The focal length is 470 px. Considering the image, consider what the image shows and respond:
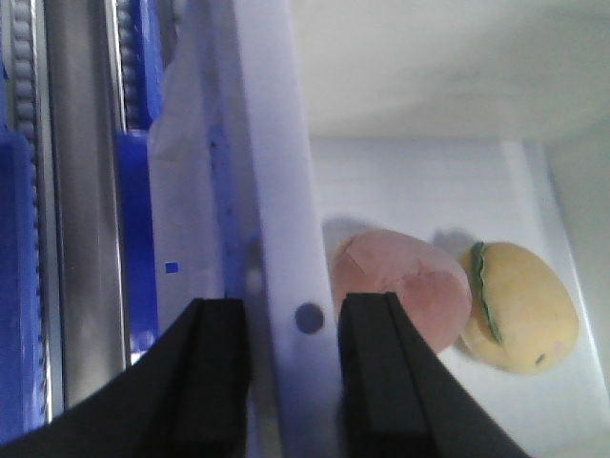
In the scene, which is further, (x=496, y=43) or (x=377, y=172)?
(x=377, y=172)

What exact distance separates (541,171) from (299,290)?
1.315 ft

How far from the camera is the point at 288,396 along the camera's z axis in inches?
3.44

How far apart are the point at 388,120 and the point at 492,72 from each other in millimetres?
76

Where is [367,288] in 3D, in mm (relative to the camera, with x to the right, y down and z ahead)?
(42, 46, 267)

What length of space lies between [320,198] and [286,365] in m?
0.27

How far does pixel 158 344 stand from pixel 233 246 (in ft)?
0.09

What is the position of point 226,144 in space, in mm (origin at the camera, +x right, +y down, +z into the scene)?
(-16, -15, 113)

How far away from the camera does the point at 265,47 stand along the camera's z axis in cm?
10.4

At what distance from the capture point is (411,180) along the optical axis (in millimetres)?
379

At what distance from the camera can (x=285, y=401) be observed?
8.7 centimetres

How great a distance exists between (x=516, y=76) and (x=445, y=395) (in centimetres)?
29.1

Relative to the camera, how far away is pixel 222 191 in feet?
0.39

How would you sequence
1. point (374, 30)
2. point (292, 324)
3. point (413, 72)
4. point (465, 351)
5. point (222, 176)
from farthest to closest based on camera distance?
1. point (465, 351)
2. point (413, 72)
3. point (374, 30)
4. point (222, 176)
5. point (292, 324)

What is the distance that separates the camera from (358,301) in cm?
10.0

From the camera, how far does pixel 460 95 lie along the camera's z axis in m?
0.33

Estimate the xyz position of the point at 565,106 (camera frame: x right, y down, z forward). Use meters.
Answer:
(0.207, -0.077, 0.361)

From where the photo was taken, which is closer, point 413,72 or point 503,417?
point 413,72

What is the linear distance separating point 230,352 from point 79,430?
2.9 centimetres

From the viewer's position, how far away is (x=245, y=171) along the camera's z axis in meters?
0.10

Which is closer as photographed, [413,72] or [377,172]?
[413,72]

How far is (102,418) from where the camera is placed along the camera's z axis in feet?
0.22

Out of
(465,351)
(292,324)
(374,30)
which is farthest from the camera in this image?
(465,351)
